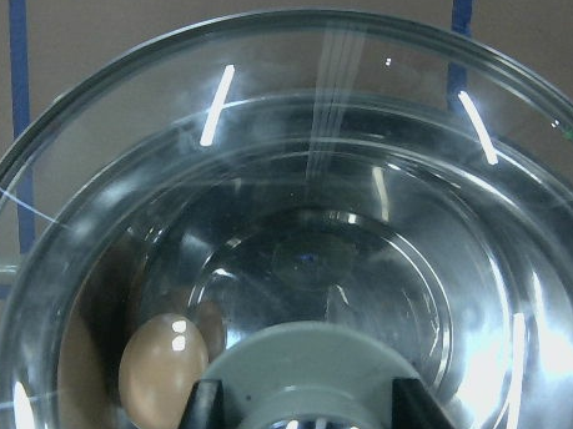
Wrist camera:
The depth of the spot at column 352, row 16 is 19.9 centimeters.
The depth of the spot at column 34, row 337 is 21.1 centimeters.
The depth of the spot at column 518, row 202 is 20.7 centimeters.
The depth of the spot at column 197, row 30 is 19.3 centimeters.
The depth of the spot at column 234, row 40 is 21.0 centimeters.
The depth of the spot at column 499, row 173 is 20.6 centimeters.
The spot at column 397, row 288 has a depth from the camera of 29.0 centimeters.
